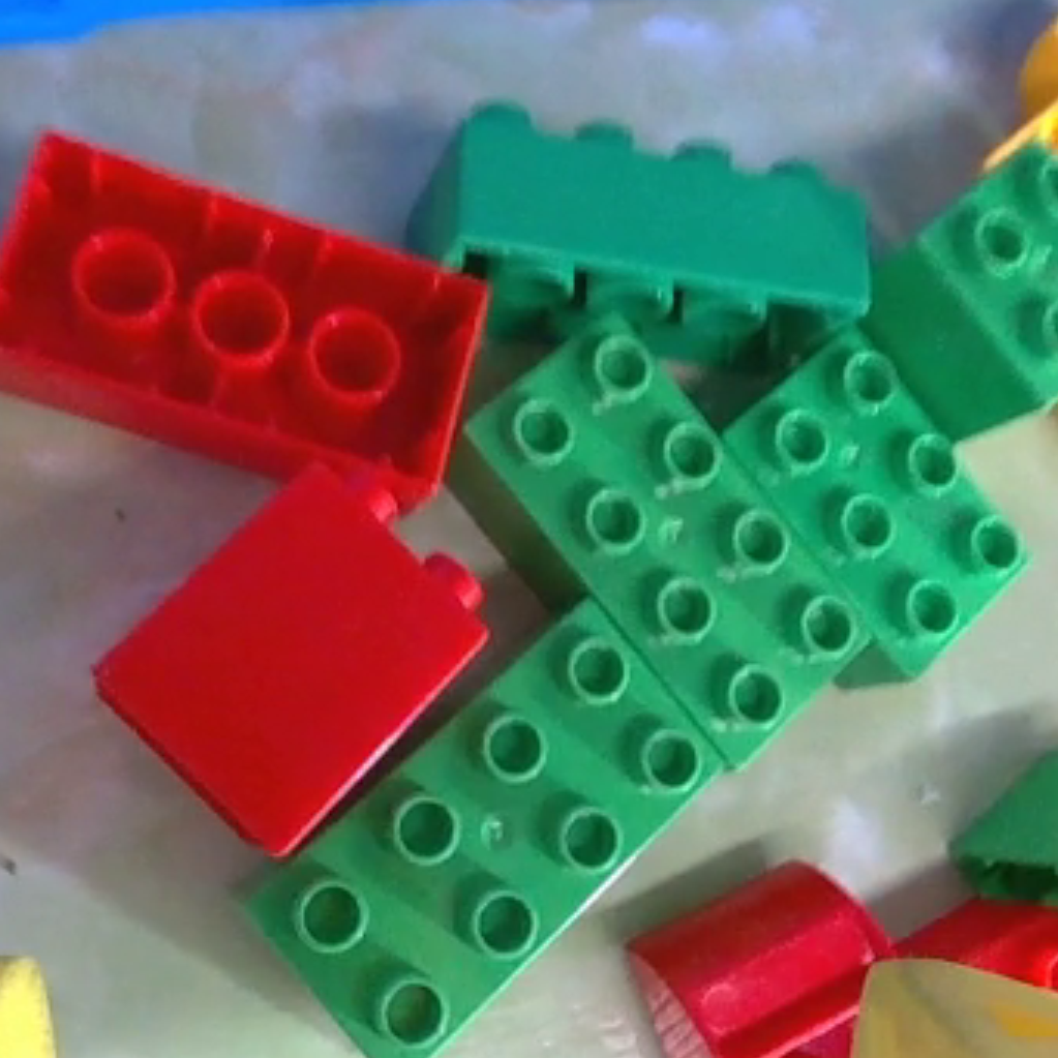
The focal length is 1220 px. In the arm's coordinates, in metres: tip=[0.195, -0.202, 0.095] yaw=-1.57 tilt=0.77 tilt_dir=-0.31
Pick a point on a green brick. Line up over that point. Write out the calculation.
Green brick: pixel (485, 848)
Spot straight below the gripper: (314, 901)
Error right in the image: about 0.023 m
Error up in the image: about 0.007 m
Image right, in the arm's axes = (cos(yaw), sin(yaw)) = (cos(-1.57), sin(-1.57)) = (0.001, -1.000)
Image up, in the arm's axes = (-sin(yaw), cos(yaw)) = (1.000, 0.001)
Move = error right * image right + error up * image up = 0.023 * (0.001, -1.000) + 0.007 * (1.000, 0.001) = (0.007, -0.023) m
Goal = tip + move = (0.195, -0.202) + (0.007, -0.023) = (0.202, -0.225) m
Length of the move = sqrt(0.007^2 + (-0.023)^2) = 0.024 m
Already lined up (within 0.02 m)? 0.024 >= 0.02, so no
